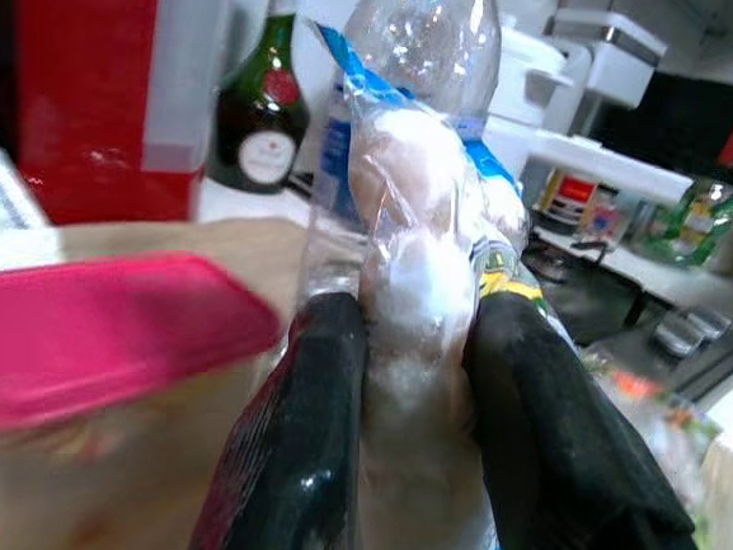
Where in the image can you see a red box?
(84, 80)

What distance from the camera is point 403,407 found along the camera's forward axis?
82mm

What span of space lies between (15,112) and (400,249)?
29.5 centimetres

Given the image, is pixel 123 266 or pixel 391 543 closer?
pixel 391 543

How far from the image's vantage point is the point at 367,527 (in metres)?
0.087

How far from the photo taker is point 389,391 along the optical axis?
3.25 inches

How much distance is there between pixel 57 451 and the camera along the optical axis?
5.31 inches

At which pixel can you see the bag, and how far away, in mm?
(413, 271), 84 mm

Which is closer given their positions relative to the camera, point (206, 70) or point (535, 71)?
point (206, 70)

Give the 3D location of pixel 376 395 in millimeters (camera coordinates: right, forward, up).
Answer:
(2, 83, -19)

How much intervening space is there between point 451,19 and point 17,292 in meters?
0.155

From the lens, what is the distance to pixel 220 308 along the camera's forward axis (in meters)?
0.183

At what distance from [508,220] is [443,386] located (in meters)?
0.058

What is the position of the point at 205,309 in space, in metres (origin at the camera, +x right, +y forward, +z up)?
(-0.056, 0.180, -0.012)

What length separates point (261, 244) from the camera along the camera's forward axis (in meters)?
0.390

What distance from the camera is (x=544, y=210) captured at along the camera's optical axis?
777 mm

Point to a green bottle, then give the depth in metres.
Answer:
(263,107), 0.491 metres

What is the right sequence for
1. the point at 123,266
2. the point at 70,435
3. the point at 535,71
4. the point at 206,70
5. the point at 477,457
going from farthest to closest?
the point at 535,71 → the point at 206,70 → the point at 123,266 → the point at 70,435 → the point at 477,457

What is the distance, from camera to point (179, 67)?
12.58 inches

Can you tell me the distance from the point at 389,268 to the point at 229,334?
3.94 inches
